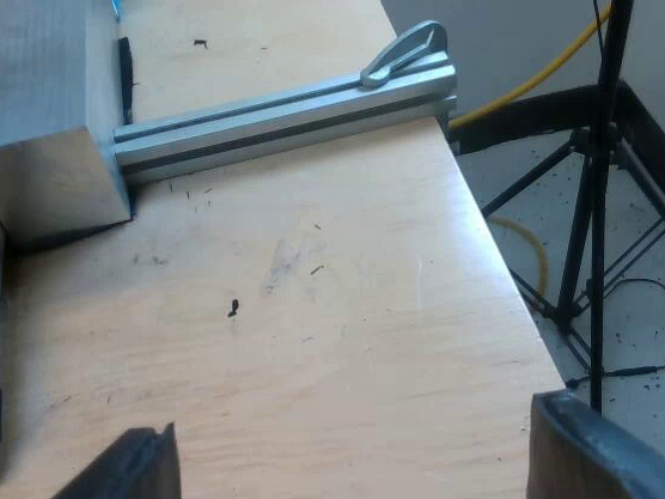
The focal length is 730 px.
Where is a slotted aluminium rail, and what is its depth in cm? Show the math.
Pixel: (284, 120)
Edge pixels: (127, 176), (451, 63)
Size in the image = √((451 − 127)² + (176 − 63)²) = 343 px
Actual size ≈ 23.9 cm
Depth = focal length × actual size ÷ size in the image = 730 × 23.9 ÷ 343 = 50.9 cm
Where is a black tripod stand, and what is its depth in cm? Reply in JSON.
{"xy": [589, 204], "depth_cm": 102.2}
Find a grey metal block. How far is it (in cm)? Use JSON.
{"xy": [32, 108], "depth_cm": 45.0}
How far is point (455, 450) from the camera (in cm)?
36.1
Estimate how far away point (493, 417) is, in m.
0.369
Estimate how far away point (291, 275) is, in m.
0.448
